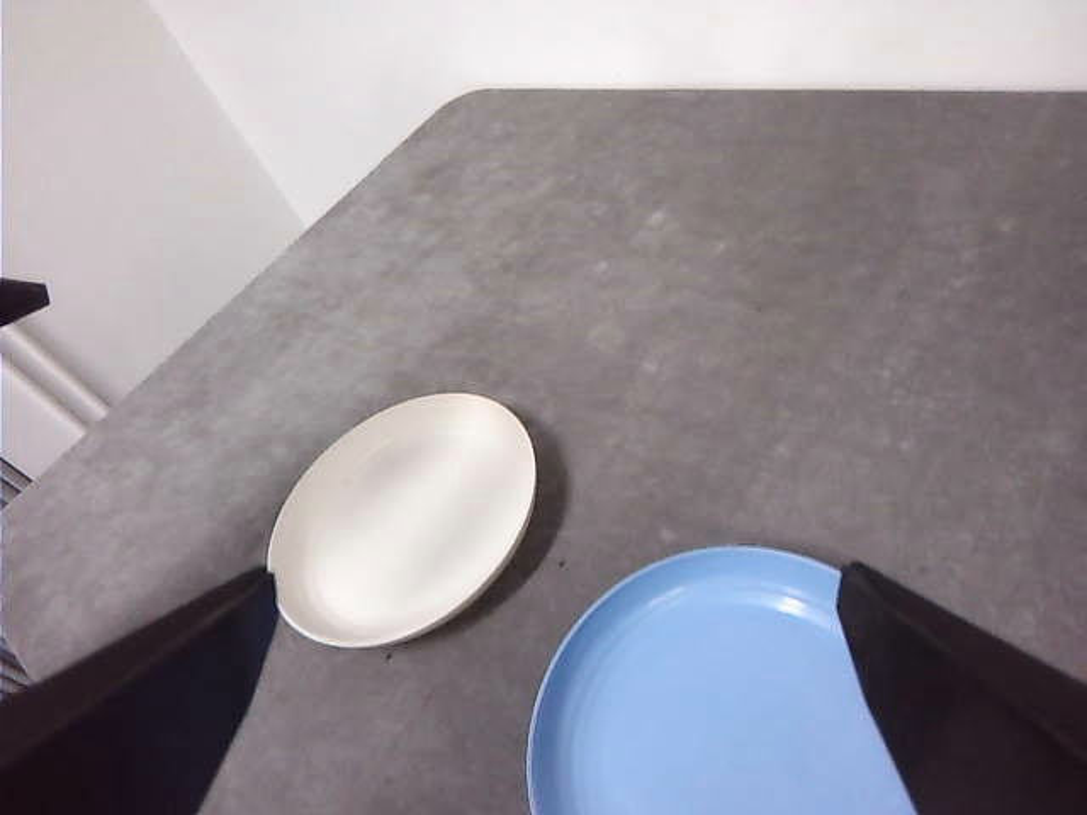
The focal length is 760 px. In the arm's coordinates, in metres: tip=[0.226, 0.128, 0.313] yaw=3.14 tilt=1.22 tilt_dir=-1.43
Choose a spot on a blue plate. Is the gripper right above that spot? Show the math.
Blue plate: pixel (700, 691)
Spot straight below the gripper: below the image
Error right in the image ≈ -0.028 m
Error up in the image ≈ 0.117 m
Image right, in the arm's axes = (cos(yaw), sin(yaw)) = (cos(3.14), sin(3.14)) = (-1.000, 0.002)
Image up, in the arm's axes = (-sin(yaw), cos(yaw)) = (-0.002, -1.000)
Move = error right × image right + error up × image up = -0.028 × (-1.000, 0.002) + 0.117 × (-0.002, -1.000) = (0.028, -0.117) m
Target = tip + move = (0.226, 0.128) + (0.028, -0.117) = (0.254, 0.011) m
Length of the move = √(0.028² + (-0.117)²) = 0.120 m
Lined up (within 0.02 m)? 0.120 ≥ 0.02, so no
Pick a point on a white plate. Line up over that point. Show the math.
White plate: pixel (405, 518)
Spot straight below the gripper: below the image
Error right in the image ≈ -0.217 m
Error up in the image ≈ 0.274 m
Image right, in the arm's axes = (cos(yaw), sin(yaw)) = (cos(3.14), sin(3.14)) = (-1.000, 0.002)
Image up, in the arm's axes = (-sin(yaw), cos(yaw)) = (-0.002, -1.000)
Move = error right × image right + error up × image up = -0.217 × (-1.000, 0.002) + 0.274 × (-0.002, -1.000) = (0.216, -0.274) m
Target = tip + move = (0.226, 0.128) + (0.216, -0.274) = (0.442, -0.146) m
Length of the move = √(0.216² + (-0.274)²) = 0.349 m
Lined up before moving (within 0.02 m)? 0.349 ≥ 0.02, so no
